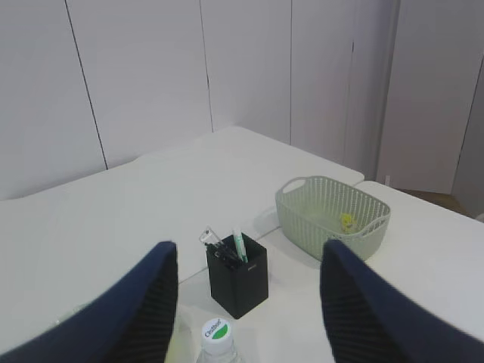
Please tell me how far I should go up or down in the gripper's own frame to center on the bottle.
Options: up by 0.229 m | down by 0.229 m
down by 0.229 m
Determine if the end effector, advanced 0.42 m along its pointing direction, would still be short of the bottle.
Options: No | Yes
No
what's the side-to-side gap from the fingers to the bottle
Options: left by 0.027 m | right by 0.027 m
left by 0.027 m
